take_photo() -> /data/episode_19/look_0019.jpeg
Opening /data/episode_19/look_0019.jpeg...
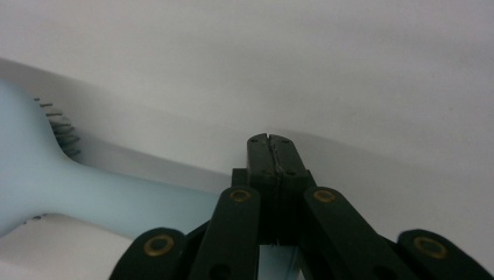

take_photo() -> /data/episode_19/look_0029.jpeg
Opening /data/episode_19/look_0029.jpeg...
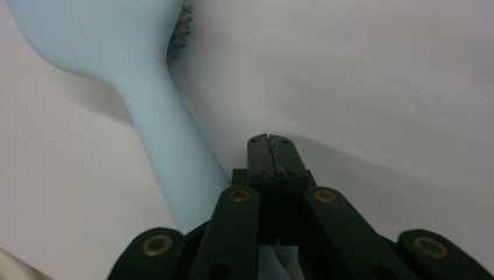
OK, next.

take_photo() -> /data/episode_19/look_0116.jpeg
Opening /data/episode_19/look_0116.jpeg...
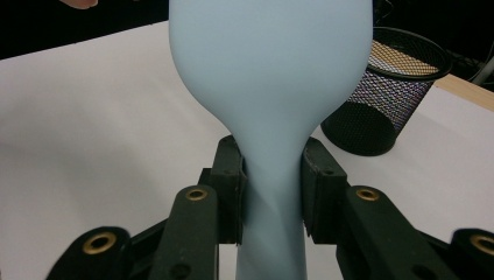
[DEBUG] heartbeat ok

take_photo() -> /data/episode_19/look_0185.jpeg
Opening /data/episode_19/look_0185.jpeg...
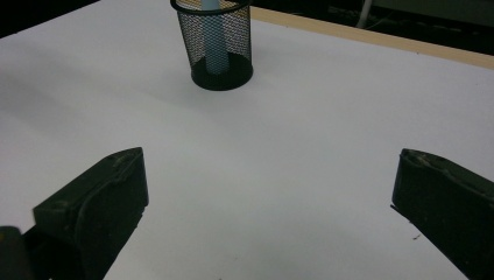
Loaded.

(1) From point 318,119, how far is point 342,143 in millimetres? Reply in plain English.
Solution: Somewhere around 39 mm.
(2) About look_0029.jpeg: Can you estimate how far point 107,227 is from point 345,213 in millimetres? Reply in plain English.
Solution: Approximately 111 mm.
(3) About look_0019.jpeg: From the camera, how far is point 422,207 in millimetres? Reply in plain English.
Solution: It's about 110 mm away.
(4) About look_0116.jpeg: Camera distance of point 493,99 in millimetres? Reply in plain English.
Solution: About 369 mm from the camera.
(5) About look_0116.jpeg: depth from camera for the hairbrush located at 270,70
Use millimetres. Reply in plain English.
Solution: About 68 mm from the camera.
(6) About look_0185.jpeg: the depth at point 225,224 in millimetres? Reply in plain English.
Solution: 200 mm, roughly.
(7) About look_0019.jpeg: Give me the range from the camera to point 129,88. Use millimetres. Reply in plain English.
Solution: Depth: 130 mm.
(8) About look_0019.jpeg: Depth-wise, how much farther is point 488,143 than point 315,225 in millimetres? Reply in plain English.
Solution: Depth difference is 48 mm.
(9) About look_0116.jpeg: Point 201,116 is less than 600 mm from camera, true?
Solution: Yes.
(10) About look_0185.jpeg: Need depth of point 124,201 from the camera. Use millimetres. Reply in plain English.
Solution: It's roughly 69 mm from the lens.
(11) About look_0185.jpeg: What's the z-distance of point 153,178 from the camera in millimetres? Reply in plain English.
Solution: The camera is 230 mm from point 153,178.
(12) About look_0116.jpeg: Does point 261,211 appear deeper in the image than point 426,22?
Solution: No.
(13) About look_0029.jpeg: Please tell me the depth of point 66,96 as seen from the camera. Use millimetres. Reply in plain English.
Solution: 132 mm, roughly.
